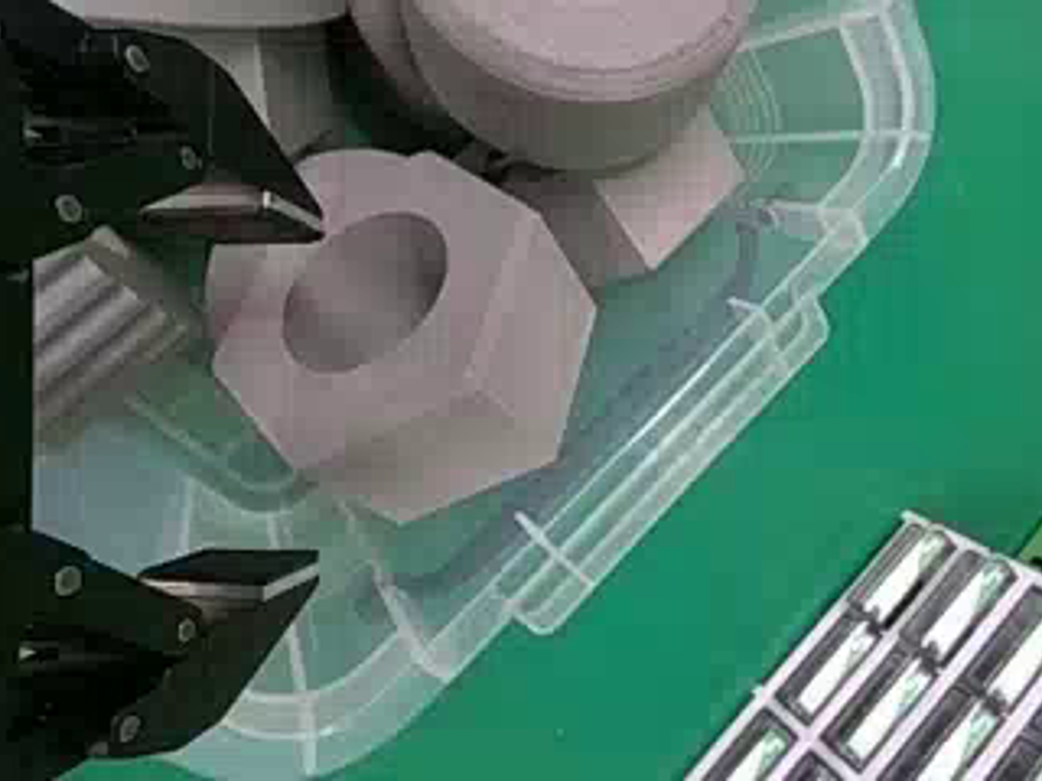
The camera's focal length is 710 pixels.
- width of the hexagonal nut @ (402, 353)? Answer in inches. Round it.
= 4
